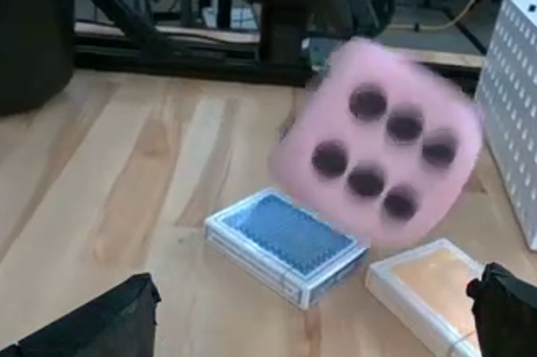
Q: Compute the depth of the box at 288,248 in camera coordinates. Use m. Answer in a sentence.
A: From the viewpoint of this photo, the box at 288,248 is 0.336 meters away.
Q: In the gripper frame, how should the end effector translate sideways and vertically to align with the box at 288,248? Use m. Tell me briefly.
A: The gripper should go 0.003 meters left and 0.084 meters down.
